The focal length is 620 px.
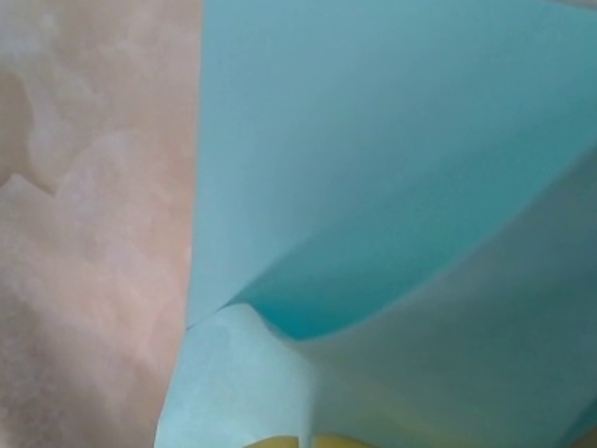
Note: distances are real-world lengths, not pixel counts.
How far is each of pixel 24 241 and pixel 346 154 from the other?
3.96 inches

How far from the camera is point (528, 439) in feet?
0.222

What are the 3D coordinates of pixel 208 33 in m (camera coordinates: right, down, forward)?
(-0.013, -0.026, 0.086)

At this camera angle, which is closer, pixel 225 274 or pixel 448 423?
pixel 448 423

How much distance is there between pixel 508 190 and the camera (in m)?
0.062

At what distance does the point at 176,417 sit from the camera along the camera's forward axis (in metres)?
0.116

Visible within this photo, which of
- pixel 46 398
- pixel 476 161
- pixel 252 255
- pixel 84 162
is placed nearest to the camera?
pixel 476 161

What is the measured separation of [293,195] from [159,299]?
0.138ft

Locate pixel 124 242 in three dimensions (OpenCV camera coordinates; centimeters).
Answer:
(-3.2, 0.4, 11.5)

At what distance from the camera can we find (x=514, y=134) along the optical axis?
61mm

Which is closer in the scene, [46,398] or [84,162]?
[84,162]

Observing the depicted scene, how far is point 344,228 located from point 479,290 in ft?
0.063

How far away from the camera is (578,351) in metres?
0.061

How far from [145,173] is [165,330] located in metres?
0.029

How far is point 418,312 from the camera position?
0.242ft

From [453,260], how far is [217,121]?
0.040 metres

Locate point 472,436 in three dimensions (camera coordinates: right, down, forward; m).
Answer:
(0.021, 0.025, 0.073)

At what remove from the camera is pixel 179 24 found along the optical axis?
90 mm

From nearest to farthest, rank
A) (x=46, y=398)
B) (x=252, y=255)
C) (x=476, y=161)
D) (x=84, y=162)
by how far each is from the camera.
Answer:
(x=476, y=161), (x=252, y=255), (x=84, y=162), (x=46, y=398)

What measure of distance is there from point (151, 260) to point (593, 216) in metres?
0.076

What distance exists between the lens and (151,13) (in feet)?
0.308

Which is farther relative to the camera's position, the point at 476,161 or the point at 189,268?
the point at 189,268

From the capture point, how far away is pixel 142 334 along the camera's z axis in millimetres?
119
